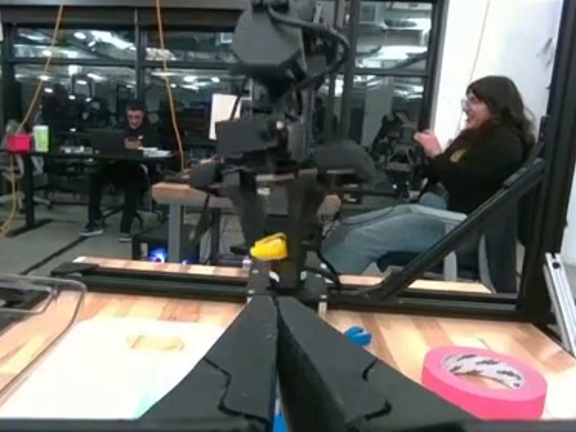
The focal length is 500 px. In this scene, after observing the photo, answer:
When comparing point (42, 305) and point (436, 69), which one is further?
point (436, 69)

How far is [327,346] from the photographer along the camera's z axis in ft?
0.262

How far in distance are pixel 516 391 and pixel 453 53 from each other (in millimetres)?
3837

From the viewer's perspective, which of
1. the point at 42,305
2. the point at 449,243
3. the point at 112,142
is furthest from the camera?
the point at 112,142

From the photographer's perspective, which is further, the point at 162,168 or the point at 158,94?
the point at 158,94

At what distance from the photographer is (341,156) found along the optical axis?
48.2cm

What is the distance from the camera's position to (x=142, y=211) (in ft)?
13.139

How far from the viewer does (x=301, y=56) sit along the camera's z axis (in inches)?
17.62

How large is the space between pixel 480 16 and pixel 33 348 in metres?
4.088

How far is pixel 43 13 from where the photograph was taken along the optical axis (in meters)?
4.246

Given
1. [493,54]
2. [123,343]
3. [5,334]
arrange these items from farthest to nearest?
[493,54] → [5,334] → [123,343]

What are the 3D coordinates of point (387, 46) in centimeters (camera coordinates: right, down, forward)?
(80.3, -138.6, 424.3)

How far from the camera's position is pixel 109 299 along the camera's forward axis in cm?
73.7

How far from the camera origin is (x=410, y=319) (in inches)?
30.14

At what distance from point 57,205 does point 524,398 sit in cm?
488.3

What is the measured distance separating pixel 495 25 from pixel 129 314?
3950 millimetres

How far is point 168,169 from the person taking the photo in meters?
3.645

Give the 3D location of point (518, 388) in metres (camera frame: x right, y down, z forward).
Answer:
(0.232, 0.176, 0.528)

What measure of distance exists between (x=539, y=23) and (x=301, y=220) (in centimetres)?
404.7

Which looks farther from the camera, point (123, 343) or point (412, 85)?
point (412, 85)

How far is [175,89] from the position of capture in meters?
4.376

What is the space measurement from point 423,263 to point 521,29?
3.721 m

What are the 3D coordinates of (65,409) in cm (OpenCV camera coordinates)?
(-17.4, 15.1, 36.5)
